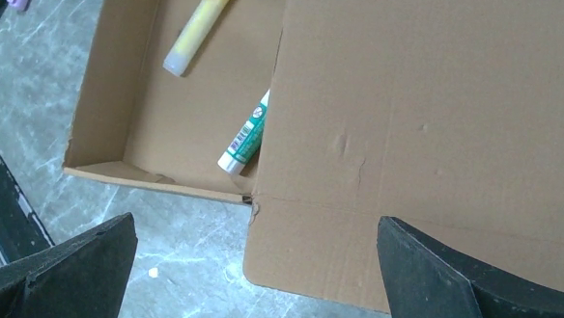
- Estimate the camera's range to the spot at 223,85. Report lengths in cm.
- Approximately 36.8 cm
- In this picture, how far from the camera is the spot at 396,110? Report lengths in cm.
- Approximately 25.2 cm
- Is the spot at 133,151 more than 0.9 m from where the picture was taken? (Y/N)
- N
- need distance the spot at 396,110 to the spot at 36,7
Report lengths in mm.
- Approximately 503 mm
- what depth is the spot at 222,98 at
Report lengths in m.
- Approximately 0.365 m
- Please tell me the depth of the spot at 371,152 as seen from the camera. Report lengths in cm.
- Approximately 25.1 cm
